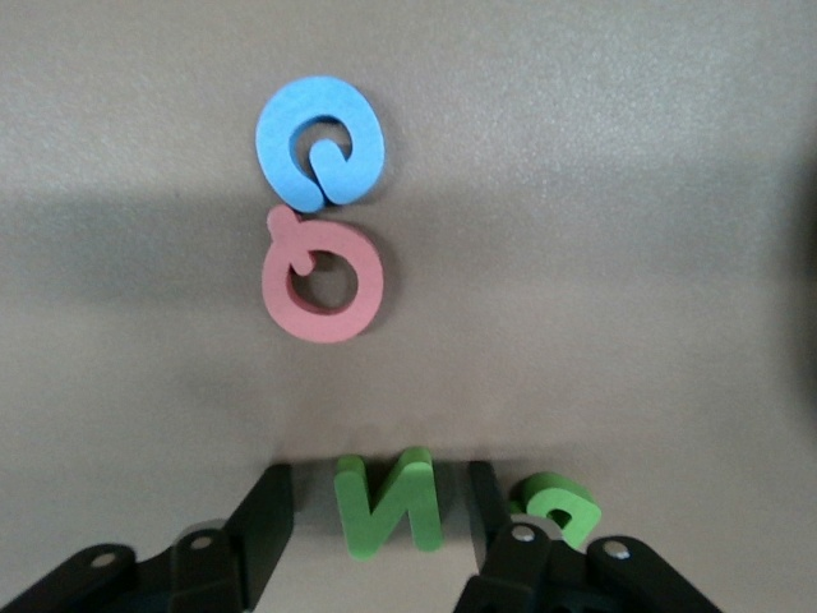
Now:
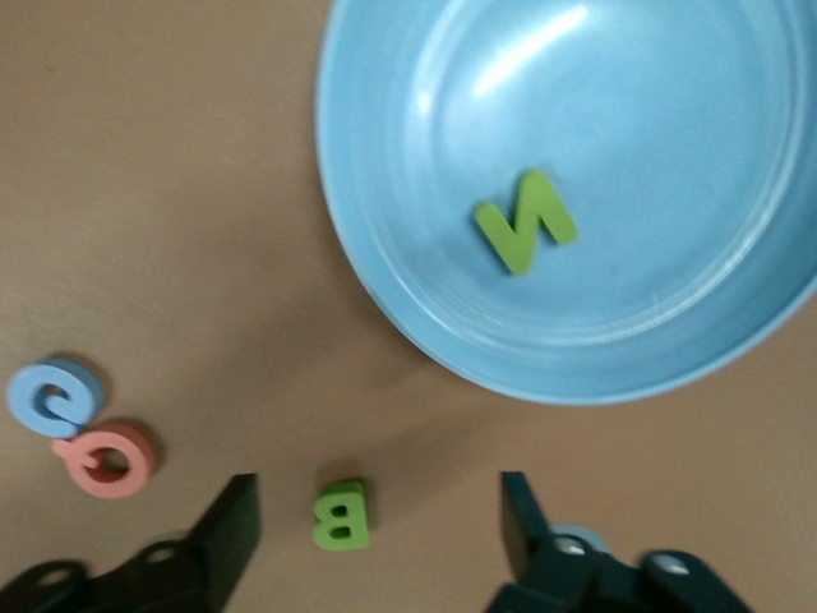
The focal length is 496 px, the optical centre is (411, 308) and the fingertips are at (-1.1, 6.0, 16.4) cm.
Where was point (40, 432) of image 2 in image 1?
[272, 181]
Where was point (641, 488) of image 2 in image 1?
out of view
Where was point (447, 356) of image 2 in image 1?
out of view
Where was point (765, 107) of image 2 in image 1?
out of view
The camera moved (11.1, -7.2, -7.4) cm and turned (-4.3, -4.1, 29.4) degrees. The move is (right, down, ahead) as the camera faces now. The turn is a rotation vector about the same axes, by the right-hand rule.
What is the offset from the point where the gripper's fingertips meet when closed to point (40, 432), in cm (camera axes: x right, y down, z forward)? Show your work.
In image 1: (272, 181)
Lens distortion: small
Without the rotation = (272, 181) rotated by (4.3, 4.1, -29.4) degrees = (253, 221)
Parallax in x = 253 − 40 = 213 px
Pixels from centre = 253 − 411 = -158 px
Depth = (focal length × move right − pixels from centre × move ahead) / parallax = (496 × 11.1 − (-158) × (-7.4)) / 213 = (5505.6 − 1169.2) / 213 = 4336.4 / 213 = 20.4 cm
Right of the camera ≈ -15.5 cm
Down from the camera ≈ 5.2 cm
Offset = (right, down, depth) − fingertips = (-15.5, 5.2, 20.4) − (-1.1, 6.0, 16.4) = (-14.4, -0.8, 4.0) cm
Between the fingers? no
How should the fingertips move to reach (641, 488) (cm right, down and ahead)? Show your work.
In image 1: out of view, so can't triangulate
Depth by eye ≈ 23.8 cm
Right of the camera ≈ 11.2 cm
Down from the camera ≈ 8.7 cm
Offset = (right, down, depth) − fingertips = (11.2, 8.7, 23.8) − (-1.1, 6.0, 16.4) = (12.3, 2.7, 7.4) cm
Between the fingers? no
